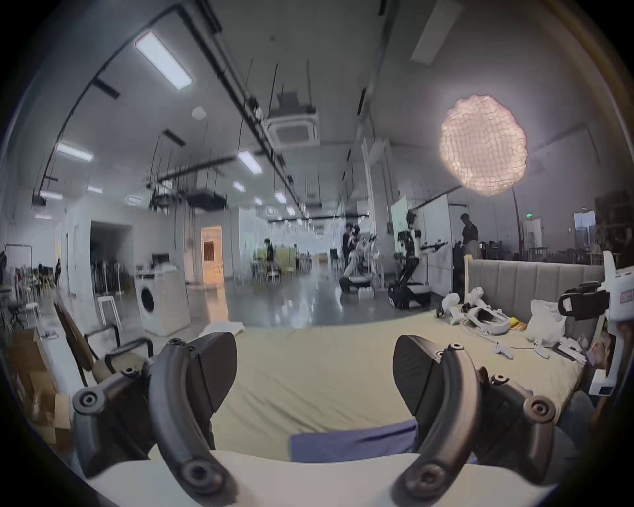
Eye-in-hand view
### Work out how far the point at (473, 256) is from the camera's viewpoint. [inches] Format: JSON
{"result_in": 107.9}

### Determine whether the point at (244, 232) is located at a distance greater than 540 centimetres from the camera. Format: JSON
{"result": true}

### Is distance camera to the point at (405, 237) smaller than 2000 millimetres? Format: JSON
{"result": false}

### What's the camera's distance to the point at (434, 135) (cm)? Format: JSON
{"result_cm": 500.4}

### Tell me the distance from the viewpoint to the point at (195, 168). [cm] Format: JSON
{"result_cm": 451.8}

